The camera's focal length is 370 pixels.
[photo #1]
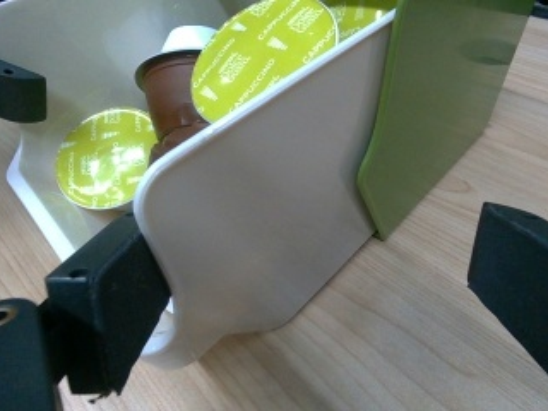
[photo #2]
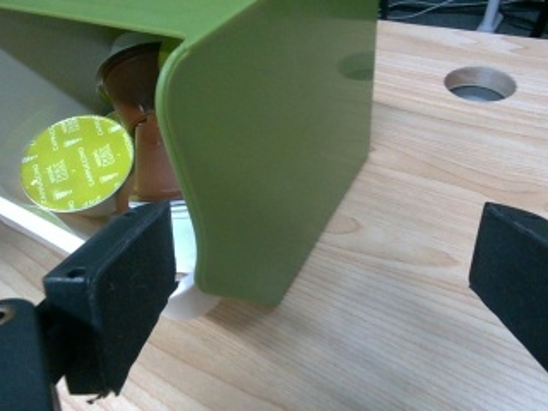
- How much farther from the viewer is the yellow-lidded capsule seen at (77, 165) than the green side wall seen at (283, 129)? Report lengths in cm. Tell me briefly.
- About 5.2 centimetres further away.
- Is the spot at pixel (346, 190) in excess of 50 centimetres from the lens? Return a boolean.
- False
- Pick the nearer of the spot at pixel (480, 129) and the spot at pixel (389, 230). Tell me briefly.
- It's the spot at pixel (389, 230).
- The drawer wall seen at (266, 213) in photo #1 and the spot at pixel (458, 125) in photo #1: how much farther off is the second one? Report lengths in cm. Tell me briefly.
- The gap is 9.0 centimetres.
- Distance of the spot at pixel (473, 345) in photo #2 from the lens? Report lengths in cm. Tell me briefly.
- Its depth is about 15.2 centimetres.
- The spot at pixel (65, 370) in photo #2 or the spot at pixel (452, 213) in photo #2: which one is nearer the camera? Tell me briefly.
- It's the spot at pixel (65, 370) in photo #2.
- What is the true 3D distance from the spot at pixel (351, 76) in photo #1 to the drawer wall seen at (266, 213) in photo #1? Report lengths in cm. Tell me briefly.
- Straight line: 4.0 centimetres.
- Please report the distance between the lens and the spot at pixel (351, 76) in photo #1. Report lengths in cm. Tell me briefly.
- It's about 9.1 centimetres away.
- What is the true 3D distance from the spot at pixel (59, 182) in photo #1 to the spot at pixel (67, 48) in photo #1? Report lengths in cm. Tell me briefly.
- That's roughly 6.1 centimetres.
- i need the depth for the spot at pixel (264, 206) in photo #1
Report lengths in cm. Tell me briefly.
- Looks like 9.4 centimetres.
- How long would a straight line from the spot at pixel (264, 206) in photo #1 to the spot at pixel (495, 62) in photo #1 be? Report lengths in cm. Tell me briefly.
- 16.1 centimetres or so.
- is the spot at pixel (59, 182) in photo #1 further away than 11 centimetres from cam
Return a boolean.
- True
